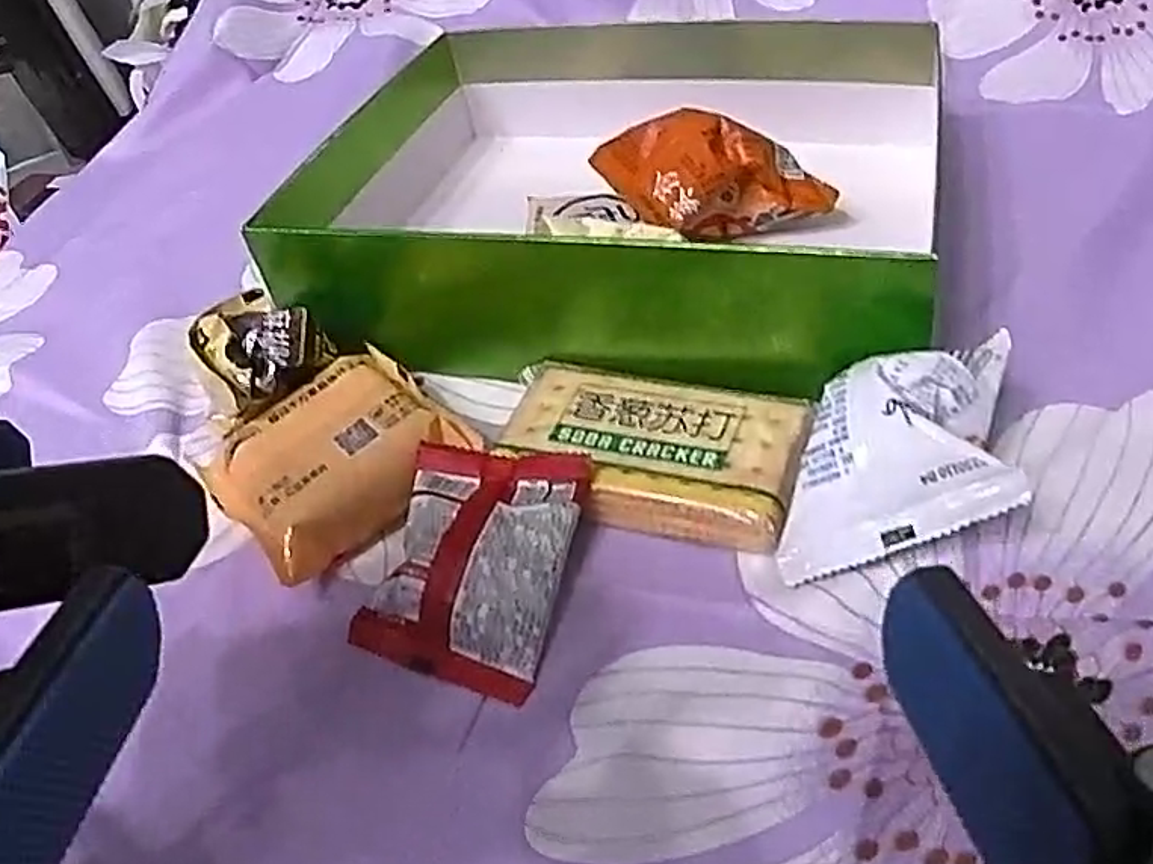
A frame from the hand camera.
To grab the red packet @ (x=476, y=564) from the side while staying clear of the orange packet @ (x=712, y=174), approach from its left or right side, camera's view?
left
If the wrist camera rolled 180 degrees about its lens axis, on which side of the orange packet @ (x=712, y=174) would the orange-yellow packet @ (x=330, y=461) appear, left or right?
right
